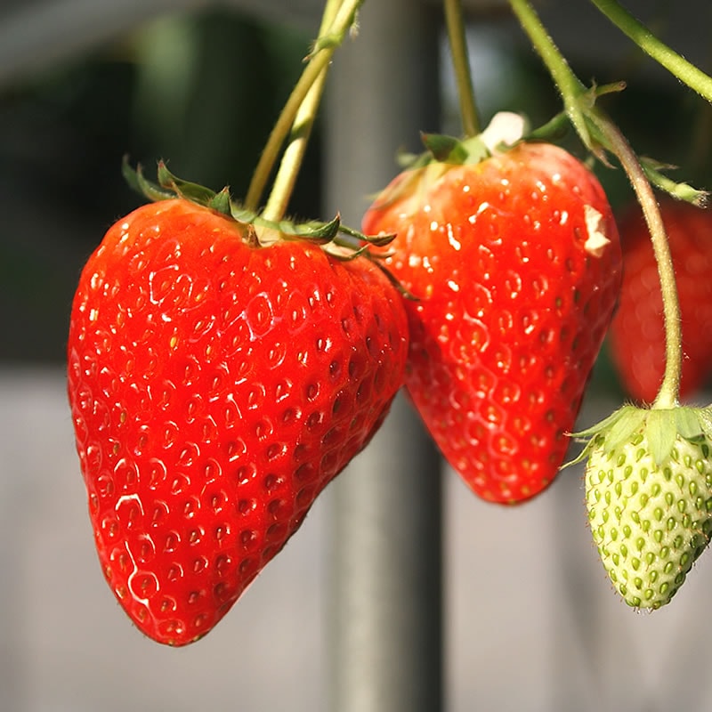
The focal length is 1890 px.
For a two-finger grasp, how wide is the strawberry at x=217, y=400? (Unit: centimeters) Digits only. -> 3.3
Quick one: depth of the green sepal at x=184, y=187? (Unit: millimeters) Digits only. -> 209
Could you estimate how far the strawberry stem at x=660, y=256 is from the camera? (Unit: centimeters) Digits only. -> 18.8
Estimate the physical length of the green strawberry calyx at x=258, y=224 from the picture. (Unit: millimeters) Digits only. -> 31
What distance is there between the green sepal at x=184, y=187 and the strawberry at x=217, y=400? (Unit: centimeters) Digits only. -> 2.5
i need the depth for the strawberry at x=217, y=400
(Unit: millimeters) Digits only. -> 201
